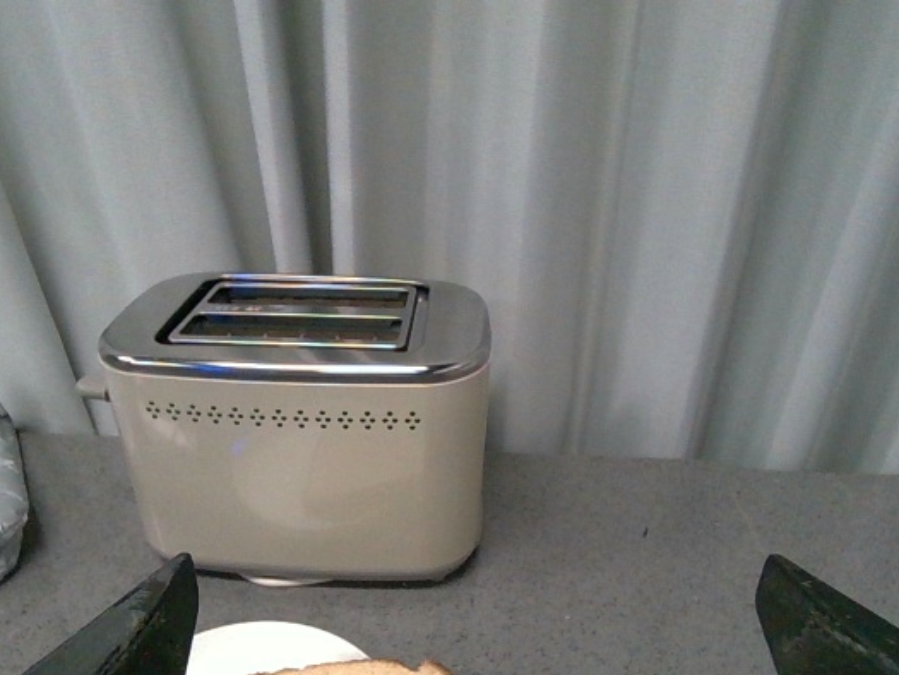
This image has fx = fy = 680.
Is the end effector's horizontal position to the left of the toaster at pixel (300,415)? No.
which side of the image does the plate at pixel (228,651) need to move toward to line up with the gripper? Right.
Would the fingertips go beyond being level with the toaster at pixel (300,415) if the gripper moved 10 cm the way it points? No.
